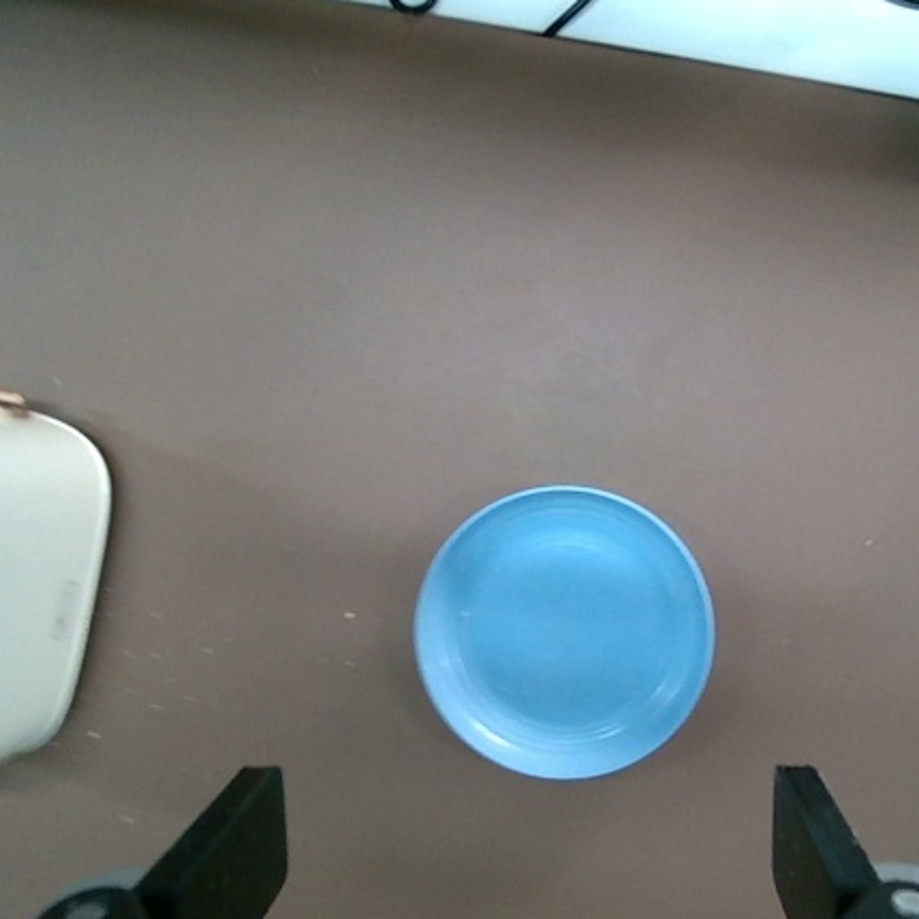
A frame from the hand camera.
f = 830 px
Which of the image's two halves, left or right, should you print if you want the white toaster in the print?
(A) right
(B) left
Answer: (B) left
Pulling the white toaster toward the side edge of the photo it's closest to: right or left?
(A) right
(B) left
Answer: (B) left
